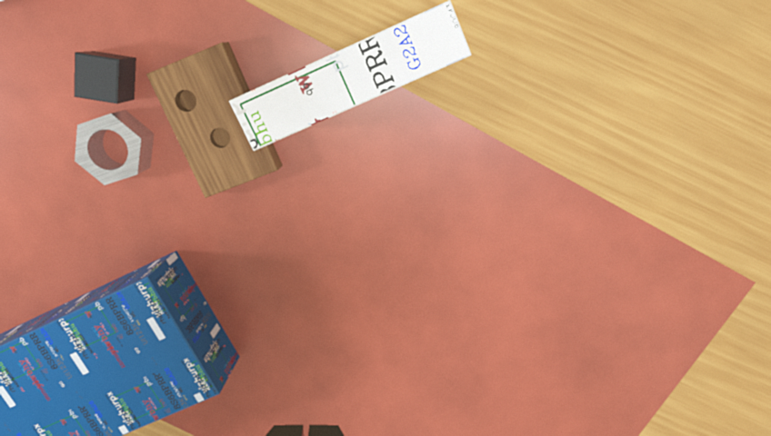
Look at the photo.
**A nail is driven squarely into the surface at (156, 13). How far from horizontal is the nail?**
about 90°

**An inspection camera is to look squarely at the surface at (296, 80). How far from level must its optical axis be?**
about 90°

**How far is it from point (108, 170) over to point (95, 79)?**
about 5.4 centimeters

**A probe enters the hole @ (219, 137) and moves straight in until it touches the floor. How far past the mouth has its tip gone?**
about 0.7 centimeters

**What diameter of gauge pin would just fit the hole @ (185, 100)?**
about 1.3 centimeters

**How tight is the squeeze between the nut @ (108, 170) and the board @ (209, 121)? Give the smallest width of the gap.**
about 1.8 centimeters

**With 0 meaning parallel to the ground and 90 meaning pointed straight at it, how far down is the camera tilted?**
about 74°

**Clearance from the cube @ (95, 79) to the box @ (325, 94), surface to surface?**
about 7.8 centimeters

